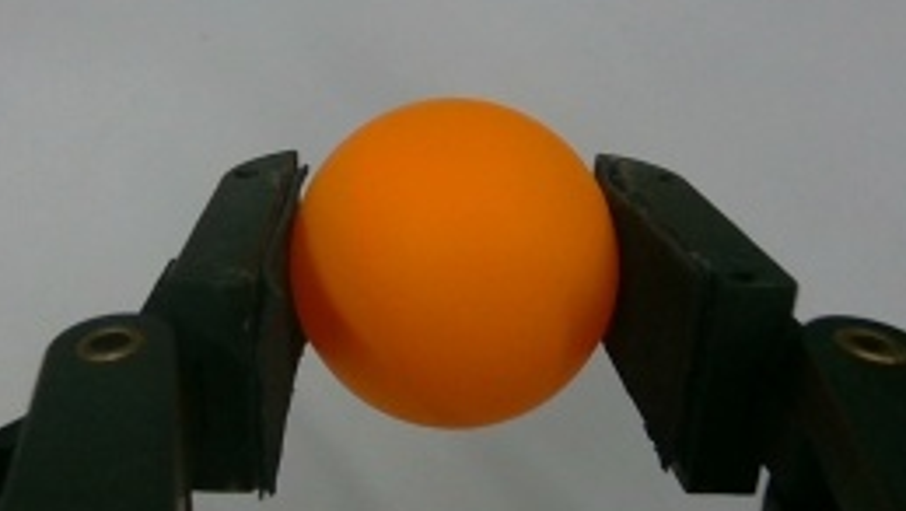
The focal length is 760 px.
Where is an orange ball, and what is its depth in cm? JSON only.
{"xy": [453, 239], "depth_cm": 7.2}
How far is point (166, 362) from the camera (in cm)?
6.4
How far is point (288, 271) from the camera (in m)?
0.084
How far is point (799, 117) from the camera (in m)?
0.223
